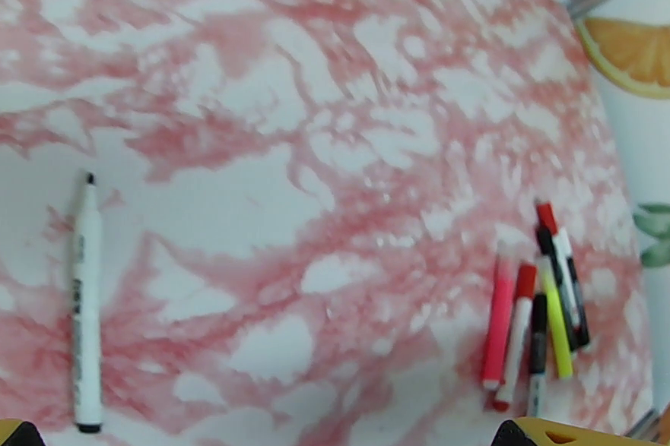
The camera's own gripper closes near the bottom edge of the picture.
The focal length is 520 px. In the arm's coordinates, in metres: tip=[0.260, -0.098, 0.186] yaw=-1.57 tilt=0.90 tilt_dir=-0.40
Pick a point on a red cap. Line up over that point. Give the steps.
Red cap: pixel (527, 273)
Where the gripper would land: (89, 395)
Offset right in the picture ≈ 0.381 m
Offset up in the picture ≈ 0.088 m
Picture right, in the arm's axes = (cos(yaw), sin(yaw)) = (cos(-1.57), sin(-1.57)) = (0.001, -1.000)
Picture up, in the arm's axes = (-sin(yaw), cos(yaw)) = (1.000, 0.001)
Move = offset right · picture right + offset up · picture up = 0.381 · (0.001, -1.000) + 0.088 · (1.000, 0.001) = (0.088, -0.381) m
New position = tip + move = (0.260, -0.098) + (0.088, -0.381) = (0.348, -0.479) m
Distance to move = √(0.088² + (-0.381)²) = 0.391 m
Lined up before the move (within 0.02 m)? 0.391 ≥ 0.02, so no
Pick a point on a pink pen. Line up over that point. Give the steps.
Pink pen: pixel (496, 341)
Where the gripper would land: (89, 395)
Offset right in the picture ≈ 0.323 m
Offset up in the picture ≈ 0.027 m
Picture right, in the arm's axes = (cos(yaw), sin(yaw)) = (cos(-1.57), sin(-1.57)) = (0.001, -1.000)
Picture up, in the arm's axes = (-sin(yaw), cos(yaw)) = (1.000, 0.001)
Move = offset right · picture right + offset up · picture up = 0.323 · (0.001, -1.000) + 0.027 · (1.000, 0.001) = (0.027, -0.323) m
New position = tip + move = (0.260, -0.098) + (0.027, -0.323) = (0.287, -0.421) m
Distance to move = √(0.027² + (-0.323)²) = 0.324 m
Lined up before the move (within 0.02 m)? 0.324 ≥ 0.02, so no
